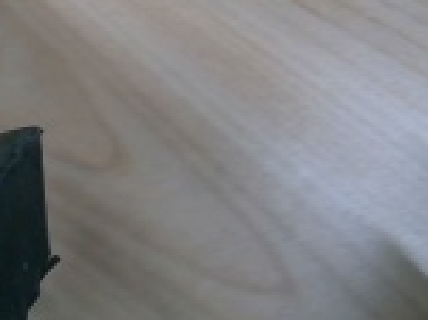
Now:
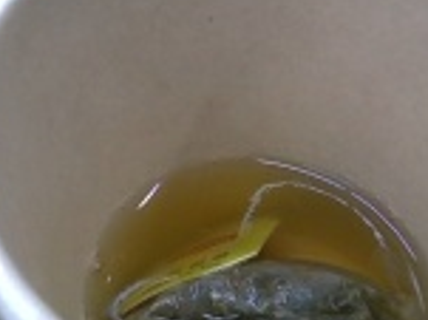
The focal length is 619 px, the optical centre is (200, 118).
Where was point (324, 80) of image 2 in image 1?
out of view
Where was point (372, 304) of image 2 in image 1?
out of view
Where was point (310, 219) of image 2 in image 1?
out of view
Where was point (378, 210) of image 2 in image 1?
out of view
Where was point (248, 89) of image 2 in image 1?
out of view
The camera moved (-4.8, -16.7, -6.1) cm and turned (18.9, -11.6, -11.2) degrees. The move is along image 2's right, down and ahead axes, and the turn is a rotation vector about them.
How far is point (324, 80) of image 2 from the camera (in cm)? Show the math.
Same point in image 1: out of view, so can't triangulate
Estimated depth ≈ 13.0 cm
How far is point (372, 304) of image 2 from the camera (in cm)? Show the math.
Same point in image 1: out of view, so can't triangulate
Estimated depth ≈ 11.0 cm
